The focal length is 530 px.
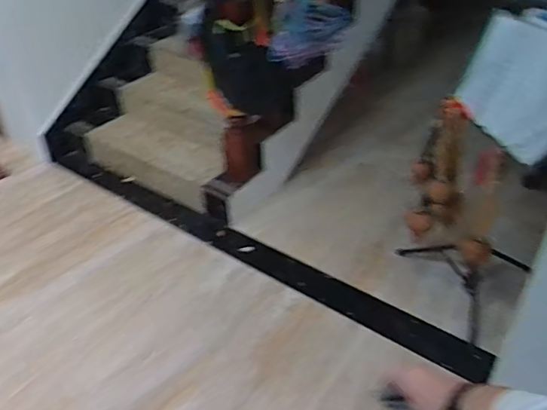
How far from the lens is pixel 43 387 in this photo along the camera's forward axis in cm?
175.3

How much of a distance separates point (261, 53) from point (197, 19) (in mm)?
315

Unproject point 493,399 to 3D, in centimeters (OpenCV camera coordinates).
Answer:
(21.4, 19.0, 51.7)

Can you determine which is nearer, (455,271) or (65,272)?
(455,271)

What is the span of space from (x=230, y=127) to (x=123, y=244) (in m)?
0.689

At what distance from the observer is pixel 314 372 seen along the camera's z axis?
1.693m

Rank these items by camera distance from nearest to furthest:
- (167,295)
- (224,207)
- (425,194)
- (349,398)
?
(349,398) → (425,194) → (167,295) → (224,207)

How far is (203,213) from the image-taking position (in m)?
2.340

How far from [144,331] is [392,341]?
0.876 meters

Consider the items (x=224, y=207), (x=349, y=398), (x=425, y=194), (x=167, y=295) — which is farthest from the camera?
(x=224, y=207)

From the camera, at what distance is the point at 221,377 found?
1.737 m

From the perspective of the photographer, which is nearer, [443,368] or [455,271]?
[443,368]

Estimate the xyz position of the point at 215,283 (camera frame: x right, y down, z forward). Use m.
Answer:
(-0.220, 0.301, 2.025)

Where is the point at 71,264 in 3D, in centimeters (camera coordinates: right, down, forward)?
(-86.5, 25.3, 226.6)

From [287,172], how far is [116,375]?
102.7 centimetres

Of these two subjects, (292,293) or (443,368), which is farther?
(292,293)

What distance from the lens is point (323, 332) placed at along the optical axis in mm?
1804

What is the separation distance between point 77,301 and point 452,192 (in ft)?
4.715

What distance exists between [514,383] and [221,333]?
3.291 feet

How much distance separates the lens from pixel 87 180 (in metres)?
2.809

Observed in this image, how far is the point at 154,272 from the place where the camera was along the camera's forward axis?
212.0 cm

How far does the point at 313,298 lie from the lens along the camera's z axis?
1939 mm

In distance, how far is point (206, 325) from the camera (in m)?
1.897
